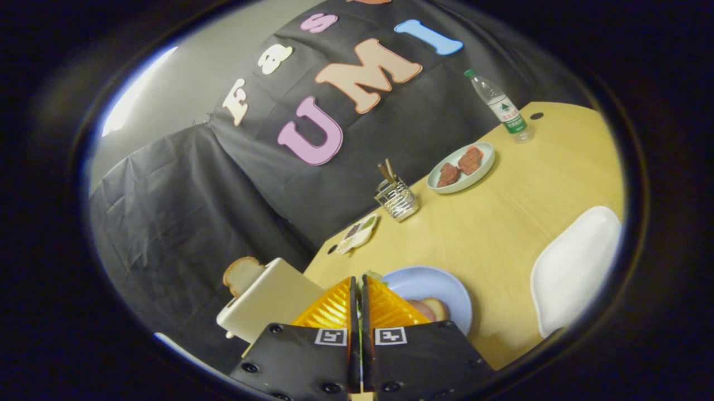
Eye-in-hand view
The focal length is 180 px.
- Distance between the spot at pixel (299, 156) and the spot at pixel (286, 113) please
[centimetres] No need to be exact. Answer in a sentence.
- From the spot at pixel (299, 156) to the spot at pixel (286, 113) it is 27cm.
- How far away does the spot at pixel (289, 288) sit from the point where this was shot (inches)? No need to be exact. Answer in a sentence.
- Looking through the camera, the spot at pixel (289, 288) is about 11in away.
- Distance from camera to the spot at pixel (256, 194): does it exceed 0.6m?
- yes
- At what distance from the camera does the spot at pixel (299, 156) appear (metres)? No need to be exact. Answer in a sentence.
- The camera is separated from the spot at pixel (299, 156) by 0.83m.
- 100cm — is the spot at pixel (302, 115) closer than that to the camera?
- yes
